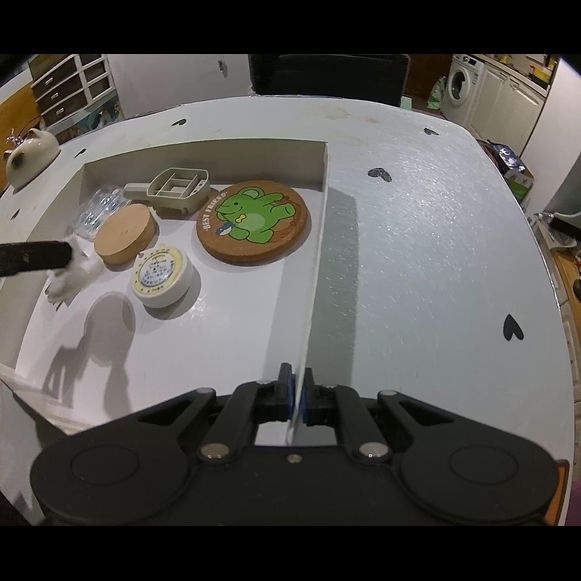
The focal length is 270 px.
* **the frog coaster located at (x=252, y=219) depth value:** 21.7 cm
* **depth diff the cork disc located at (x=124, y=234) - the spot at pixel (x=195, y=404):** 13.3 cm
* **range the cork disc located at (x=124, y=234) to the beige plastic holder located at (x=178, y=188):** 7.3 cm
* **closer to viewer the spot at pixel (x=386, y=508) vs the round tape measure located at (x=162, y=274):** The spot at pixel (x=386, y=508)
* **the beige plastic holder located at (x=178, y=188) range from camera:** 23.9 cm
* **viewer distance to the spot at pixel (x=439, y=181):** 26.4 cm
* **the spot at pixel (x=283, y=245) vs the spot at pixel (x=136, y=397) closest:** The spot at pixel (x=136, y=397)
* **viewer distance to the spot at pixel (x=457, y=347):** 17.4 cm
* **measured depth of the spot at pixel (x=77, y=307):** 19.3 cm
